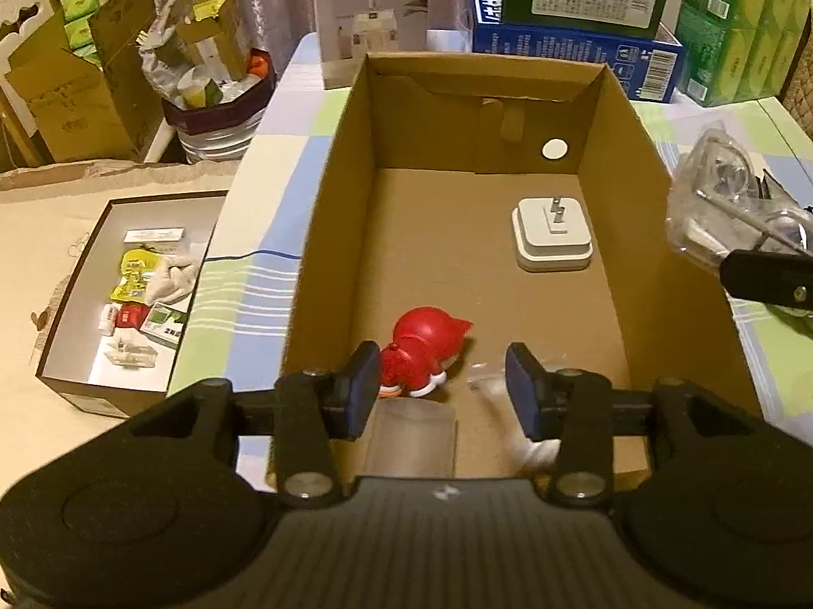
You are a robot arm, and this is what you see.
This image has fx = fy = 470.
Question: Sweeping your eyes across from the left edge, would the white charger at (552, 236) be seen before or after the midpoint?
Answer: after

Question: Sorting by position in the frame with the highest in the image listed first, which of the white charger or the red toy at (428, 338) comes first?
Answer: the white charger

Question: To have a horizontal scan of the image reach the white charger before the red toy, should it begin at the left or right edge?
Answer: right

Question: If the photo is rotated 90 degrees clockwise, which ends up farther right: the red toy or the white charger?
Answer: the white charger

